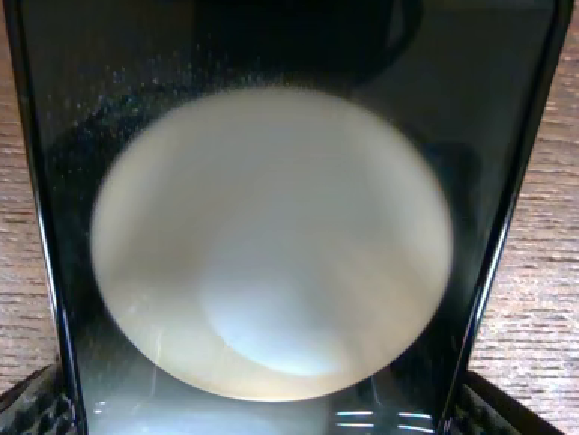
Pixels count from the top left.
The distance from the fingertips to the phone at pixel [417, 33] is 2.7 in.
